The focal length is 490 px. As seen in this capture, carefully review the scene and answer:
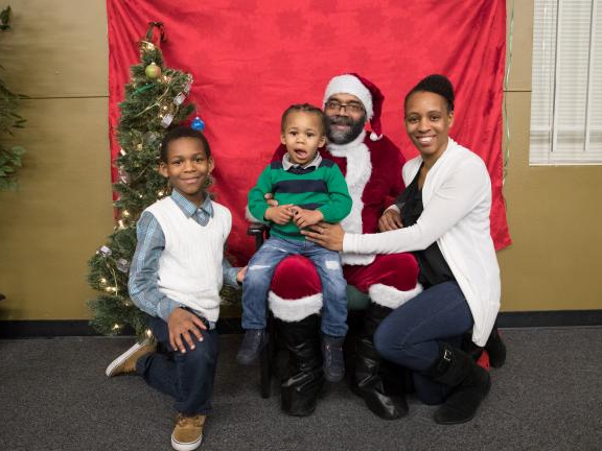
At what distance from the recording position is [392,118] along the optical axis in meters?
2.89

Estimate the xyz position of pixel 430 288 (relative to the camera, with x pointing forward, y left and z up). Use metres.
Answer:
(2.07, -0.55, -0.27)

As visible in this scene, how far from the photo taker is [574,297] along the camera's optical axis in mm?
3139

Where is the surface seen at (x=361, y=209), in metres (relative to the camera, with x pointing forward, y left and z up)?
(2.41, -0.30, 0.08)

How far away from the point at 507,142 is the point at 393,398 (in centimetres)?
179

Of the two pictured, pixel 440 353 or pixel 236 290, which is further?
pixel 236 290

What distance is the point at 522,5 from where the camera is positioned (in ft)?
9.56

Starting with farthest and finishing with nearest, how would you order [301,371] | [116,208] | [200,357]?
[116,208] → [301,371] → [200,357]

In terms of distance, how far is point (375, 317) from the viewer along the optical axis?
2.10m

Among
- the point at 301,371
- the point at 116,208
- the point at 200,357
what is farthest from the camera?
the point at 116,208

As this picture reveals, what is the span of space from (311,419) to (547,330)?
6.02 feet

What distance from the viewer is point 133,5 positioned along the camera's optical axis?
9.30 ft

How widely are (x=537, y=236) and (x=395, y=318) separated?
1.59 metres

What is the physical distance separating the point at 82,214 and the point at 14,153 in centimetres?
54

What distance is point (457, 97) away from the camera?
2879 mm

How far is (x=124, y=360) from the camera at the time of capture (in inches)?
98.1

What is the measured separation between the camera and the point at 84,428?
2.00 meters

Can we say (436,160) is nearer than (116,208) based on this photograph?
Yes

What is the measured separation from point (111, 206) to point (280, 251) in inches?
56.7

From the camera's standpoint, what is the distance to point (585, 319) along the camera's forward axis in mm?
3152

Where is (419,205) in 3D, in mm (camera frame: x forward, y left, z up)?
(2164, -529, 91)

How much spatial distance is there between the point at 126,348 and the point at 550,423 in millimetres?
2264

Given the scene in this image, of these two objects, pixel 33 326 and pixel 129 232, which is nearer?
pixel 129 232
